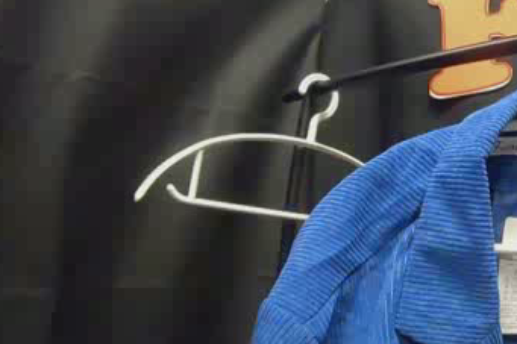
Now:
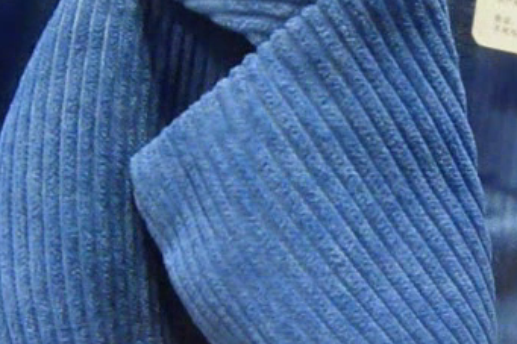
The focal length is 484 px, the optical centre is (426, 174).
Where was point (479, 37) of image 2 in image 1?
[499, 325]
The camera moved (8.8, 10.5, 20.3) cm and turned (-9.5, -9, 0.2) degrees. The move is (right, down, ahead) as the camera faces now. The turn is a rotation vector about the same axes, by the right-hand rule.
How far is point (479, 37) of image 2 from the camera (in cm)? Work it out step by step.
Match in image 1: (499, 325)
Lens distortion: too large to triangulate
Depth ≈ 11.9 cm
